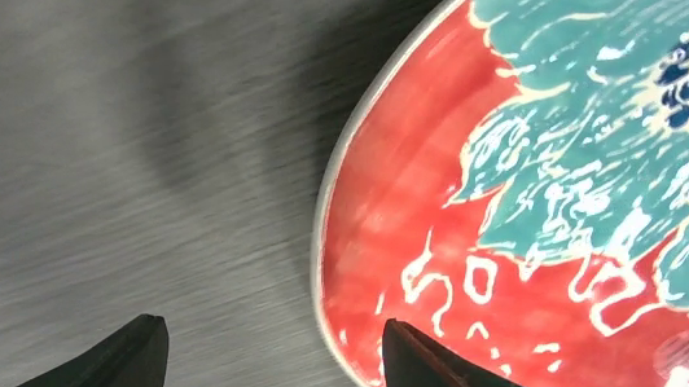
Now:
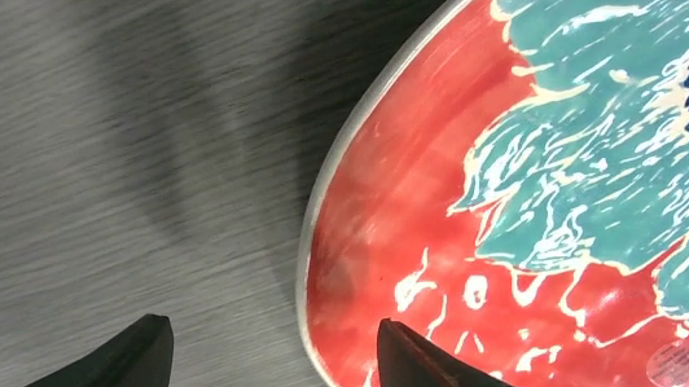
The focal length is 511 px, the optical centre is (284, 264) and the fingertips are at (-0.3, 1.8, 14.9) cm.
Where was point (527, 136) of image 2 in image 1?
[517, 132]
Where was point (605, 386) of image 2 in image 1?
[614, 378]
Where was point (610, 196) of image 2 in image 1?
[601, 187]
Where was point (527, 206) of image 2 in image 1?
[523, 197]
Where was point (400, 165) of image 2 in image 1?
[400, 158]
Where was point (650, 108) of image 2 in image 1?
[630, 104]
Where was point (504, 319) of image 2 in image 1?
[509, 309]
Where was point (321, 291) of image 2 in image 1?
[334, 280]
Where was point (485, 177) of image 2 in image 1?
[480, 170]
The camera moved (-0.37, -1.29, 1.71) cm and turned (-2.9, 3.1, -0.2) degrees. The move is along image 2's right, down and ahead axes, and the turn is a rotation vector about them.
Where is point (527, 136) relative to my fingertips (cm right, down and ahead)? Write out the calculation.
Same point in image 1: (517, 132)
Lens distortion: small
Corrected for the turn = (517, 132) rotated by (2.9, -3.1, 0.2) degrees = (488, 108)
Parallax in x = 488 − 527 = -39 px
Pixels from centre = 488 − 284 = 204 px
Depth = (focal length × move right − pixels from centre × move ahead) ÷ parallax = (511 × (-0.37) − 204 × 1.71) ÷ (-39) = (-189.07 − 348.84) ÷ (-39) = -537.91 ÷ (-39) = 13.8 cm
Right of the camera = (x − centre x) × depth ÷ focal length = (527 − 284) × 13.8 ÷ 511 = 6.6 cm
Down from the camera = (y − centre y) × depth ÷ focal length = (136 − 264) × 13.8 ÷ 511 = -3.5 cm
Offset = (right, down, depth) − fingertips = (6.6, -3.5, 13.8) − (-0.3, 1.8, 14.9) = (6.9, -5.3, -1.1) cm
Between the fingers? no
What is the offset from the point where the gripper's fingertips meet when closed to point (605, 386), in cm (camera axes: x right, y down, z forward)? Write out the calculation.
Same point in image 1: (614, 378)
Lens distortion: small
Corrected for the turn = (614, 378) rotated by (2.9, -3.1, 0.2) degrees = (573, 349)
Parallax in y = 349 − 386 = -37 px
Pixels from centre = 349 − 264 = 85 px
Depth = (focal length × move down − pixels from centre × move ahead) ÷ parallax = (511 × (-1.29) − 85 × 1.71) ÷ (-37) = (-659.19 − 145.35) ÷ (-37) = -804.54 ÷ (-37) = 21.7 cm
Right of the camera ≈ 13.8 cm
Down from the camera ≈ 5.3 cm
Offset = (right, down, depth) − fingertips = (13.8, 5.3, 21.7) − (-0.3, 1.8, 14.9) = (14.1, 3.5, 6.8) cm
Between the fingers? no
